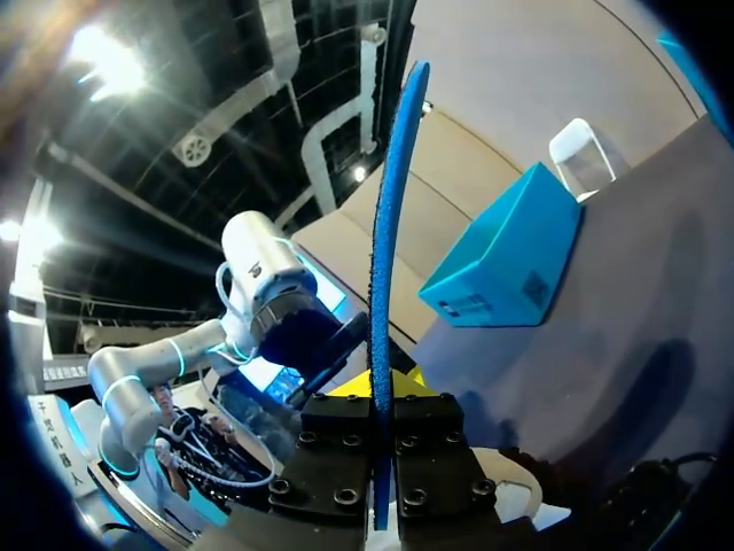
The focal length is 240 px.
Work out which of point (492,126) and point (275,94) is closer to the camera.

point (492,126)

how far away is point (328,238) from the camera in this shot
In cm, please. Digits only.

210

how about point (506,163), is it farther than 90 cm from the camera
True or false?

True.

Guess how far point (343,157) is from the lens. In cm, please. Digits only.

535

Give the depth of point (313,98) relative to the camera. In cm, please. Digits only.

349

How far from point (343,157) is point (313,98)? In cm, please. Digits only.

194

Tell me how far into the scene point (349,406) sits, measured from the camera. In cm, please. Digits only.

8

